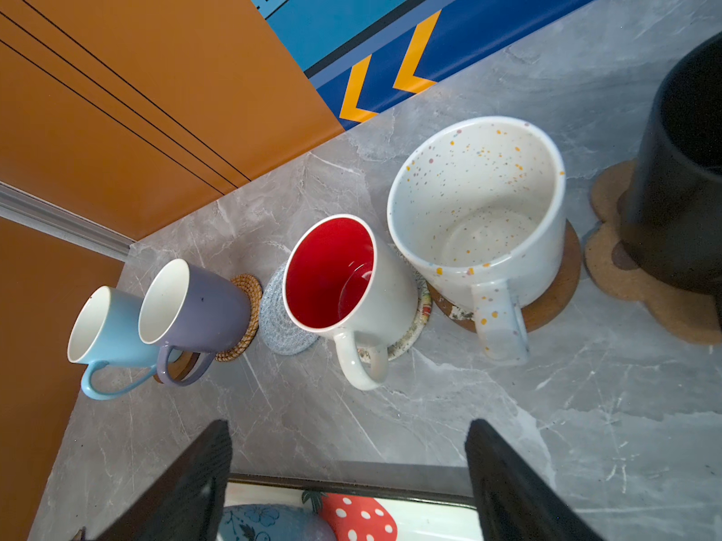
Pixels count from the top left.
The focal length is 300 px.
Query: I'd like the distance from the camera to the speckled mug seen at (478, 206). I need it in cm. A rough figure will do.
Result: 24 cm
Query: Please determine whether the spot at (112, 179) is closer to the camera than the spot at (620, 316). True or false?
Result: false
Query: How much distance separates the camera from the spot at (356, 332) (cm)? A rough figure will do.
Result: 21 cm
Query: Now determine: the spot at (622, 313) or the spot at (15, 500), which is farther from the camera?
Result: the spot at (15, 500)
